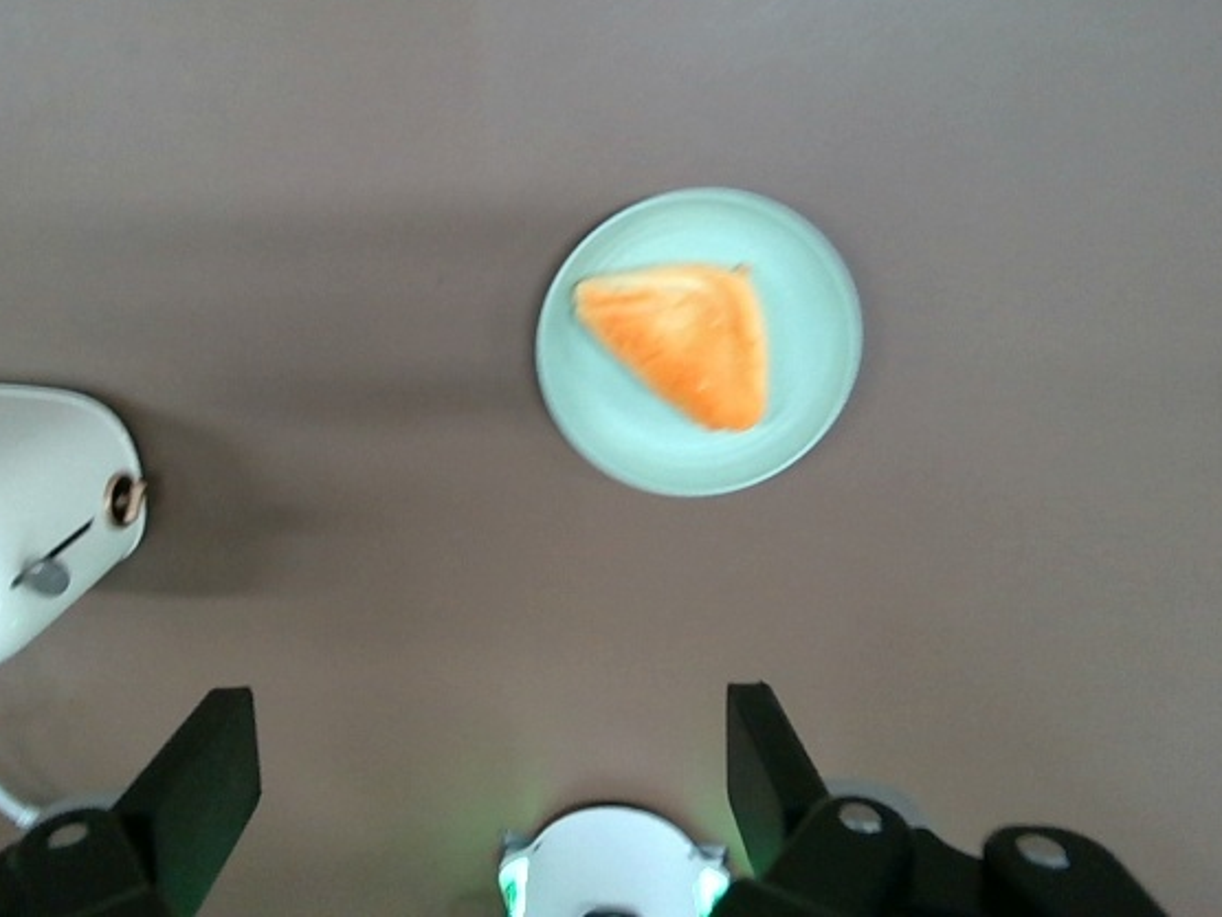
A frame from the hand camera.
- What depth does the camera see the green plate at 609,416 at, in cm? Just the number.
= 56.0
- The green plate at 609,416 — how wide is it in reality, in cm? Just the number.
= 20.4
